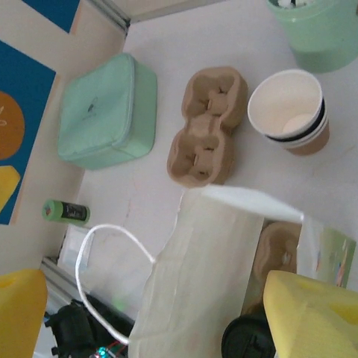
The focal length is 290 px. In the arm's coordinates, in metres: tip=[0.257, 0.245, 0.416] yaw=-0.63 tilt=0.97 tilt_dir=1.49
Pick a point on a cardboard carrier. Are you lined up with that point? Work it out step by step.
Cardboard carrier: at (279, 246)
Where the gripper would land if it went straight down: (332, 276)
Offset right in the image ≈ -0.059 m
Offset up in the image ≈ 0.041 m
Image right, in the arm's axes = (cos(yaw), sin(yaw)) = (cos(-0.63), sin(-0.63)) = (0.808, -0.589)
Image up, in the arm's axes = (-sin(yaw), cos(yaw)) = (0.589, 0.808)
Move = offset right × image right + offset up × image up = -0.059 × (0.808, -0.589) + 0.041 × (0.589, 0.808) = (-0.024, 0.068) m
Target = tip + move = (0.257, 0.245) + (-0.024, 0.068) = (0.233, 0.313) m
Distance to move = √((-0.024)² + 0.068²) = 0.072 m
Lined up (within 0.02 m)? 0.072 ≥ 0.02, so no
